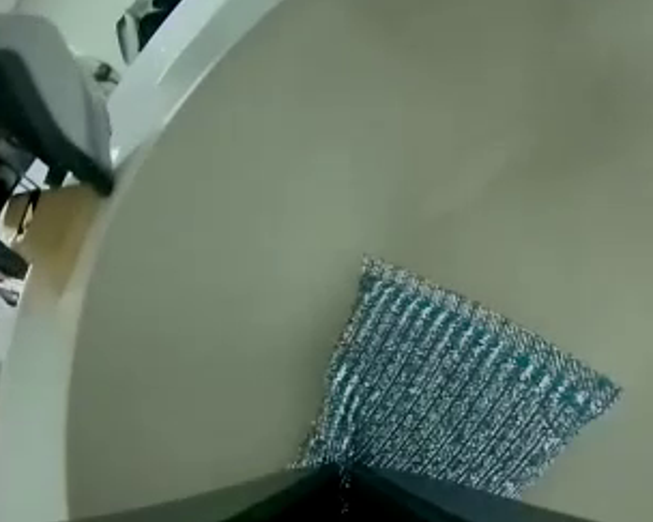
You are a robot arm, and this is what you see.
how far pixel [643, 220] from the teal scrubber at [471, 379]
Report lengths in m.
0.089

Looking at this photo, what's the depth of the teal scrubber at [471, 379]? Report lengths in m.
0.106

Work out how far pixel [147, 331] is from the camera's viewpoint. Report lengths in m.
0.102

